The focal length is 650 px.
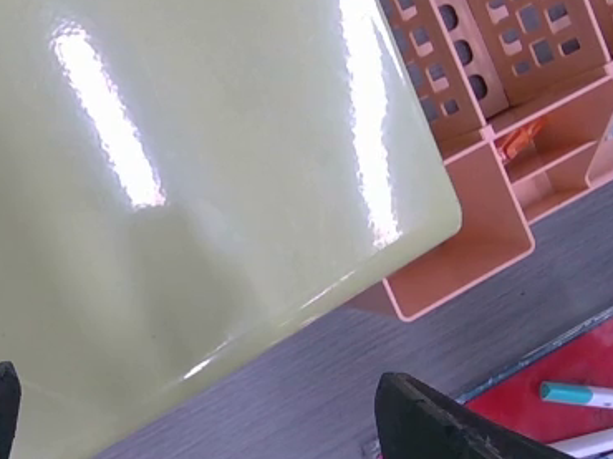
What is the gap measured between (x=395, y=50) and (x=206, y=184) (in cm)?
7.6

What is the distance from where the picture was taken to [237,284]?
20.4 cm

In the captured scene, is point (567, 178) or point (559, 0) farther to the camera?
point (567, 178)

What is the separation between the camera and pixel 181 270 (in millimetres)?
197

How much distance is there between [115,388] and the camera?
19.1cm

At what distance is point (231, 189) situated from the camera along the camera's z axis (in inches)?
7.92

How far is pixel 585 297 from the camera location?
1.539 ft

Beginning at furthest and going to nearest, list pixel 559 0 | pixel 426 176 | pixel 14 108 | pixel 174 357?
1. pixel 559 0
2. pixel 426 176
3. pixel 174 357
4. pixel 14 108

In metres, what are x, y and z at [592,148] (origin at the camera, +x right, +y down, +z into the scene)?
(0.163, -0.045, 0.404)

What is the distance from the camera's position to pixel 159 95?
0.191 m

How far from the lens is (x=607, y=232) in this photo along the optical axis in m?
0.476

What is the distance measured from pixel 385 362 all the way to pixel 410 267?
7.4cm

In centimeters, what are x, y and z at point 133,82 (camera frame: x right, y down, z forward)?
(-5.0, -4.3, 18.8)

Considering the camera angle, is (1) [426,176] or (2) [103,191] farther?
(1) [426,176]

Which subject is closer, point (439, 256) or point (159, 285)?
point (159, 285)

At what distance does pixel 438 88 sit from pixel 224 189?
20.2 cm

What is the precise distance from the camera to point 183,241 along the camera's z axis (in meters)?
0.196

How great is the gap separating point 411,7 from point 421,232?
17.9cm

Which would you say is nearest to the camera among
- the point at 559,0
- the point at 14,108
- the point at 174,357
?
the point at 14,108

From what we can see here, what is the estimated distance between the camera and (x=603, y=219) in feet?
1.559

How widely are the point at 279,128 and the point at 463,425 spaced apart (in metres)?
0.121

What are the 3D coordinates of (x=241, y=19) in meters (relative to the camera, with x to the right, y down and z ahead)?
(-0.020, -0.062, 0.199)

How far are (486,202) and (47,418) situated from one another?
10.36 inches
